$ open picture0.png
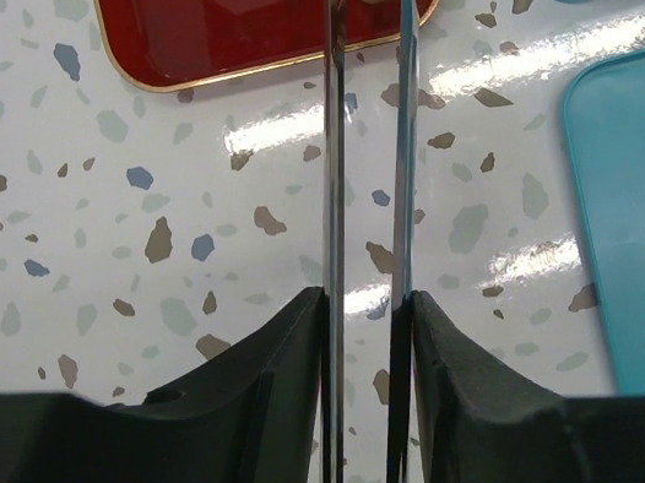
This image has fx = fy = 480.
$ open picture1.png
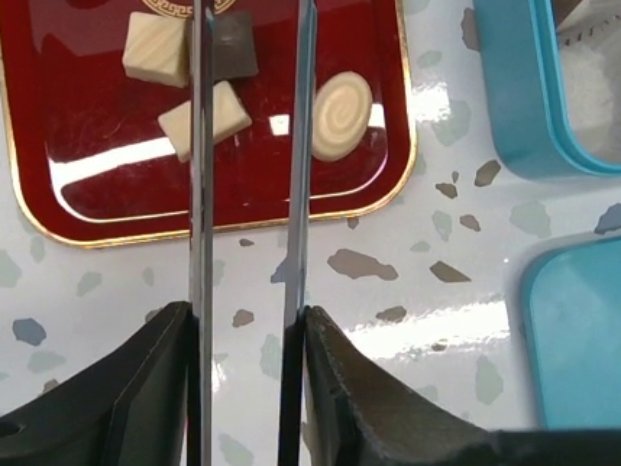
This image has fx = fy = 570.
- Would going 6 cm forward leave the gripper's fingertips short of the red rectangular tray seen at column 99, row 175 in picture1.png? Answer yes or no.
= Yes.
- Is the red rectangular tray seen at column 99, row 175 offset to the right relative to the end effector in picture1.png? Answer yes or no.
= No.
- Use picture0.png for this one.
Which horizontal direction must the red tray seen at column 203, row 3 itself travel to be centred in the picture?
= right
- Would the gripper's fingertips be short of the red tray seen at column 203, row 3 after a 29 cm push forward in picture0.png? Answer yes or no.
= No.
